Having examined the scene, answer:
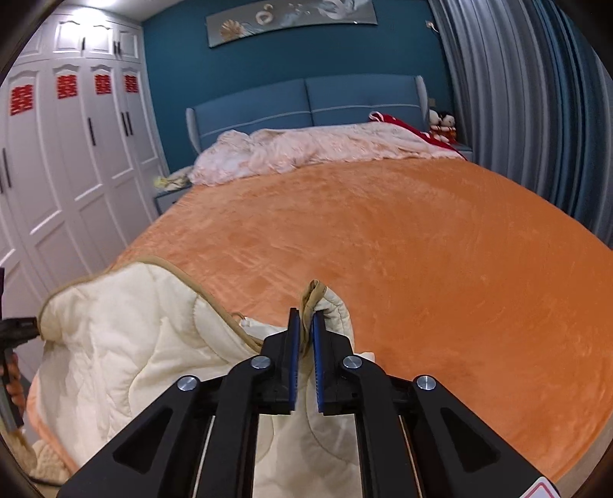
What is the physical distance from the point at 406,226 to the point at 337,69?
5.555 ft

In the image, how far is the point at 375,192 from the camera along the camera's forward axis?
2.552 ft

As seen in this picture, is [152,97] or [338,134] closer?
[338,134]

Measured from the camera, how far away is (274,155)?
1313 mm

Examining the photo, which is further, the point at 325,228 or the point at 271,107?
the point at 271,107

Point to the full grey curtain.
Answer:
[536,114]

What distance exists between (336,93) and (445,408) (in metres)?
1.96

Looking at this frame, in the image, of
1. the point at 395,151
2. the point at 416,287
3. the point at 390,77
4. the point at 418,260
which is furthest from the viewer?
the point at 390,77

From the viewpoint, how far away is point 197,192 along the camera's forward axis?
4.234 ft

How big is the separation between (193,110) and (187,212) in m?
1.23

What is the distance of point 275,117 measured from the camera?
61.76 inches

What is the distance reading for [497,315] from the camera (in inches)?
10.74

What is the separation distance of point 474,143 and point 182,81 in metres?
2.60

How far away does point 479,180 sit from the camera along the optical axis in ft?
2.61

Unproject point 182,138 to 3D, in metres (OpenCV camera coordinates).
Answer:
(-1.146, -1.080, 1.765)

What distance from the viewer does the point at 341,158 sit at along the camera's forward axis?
1.29 m

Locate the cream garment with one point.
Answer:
(134, 337)

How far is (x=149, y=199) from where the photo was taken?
1678 millimetres

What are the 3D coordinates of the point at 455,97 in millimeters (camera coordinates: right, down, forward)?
(1398, -1502, 1538)
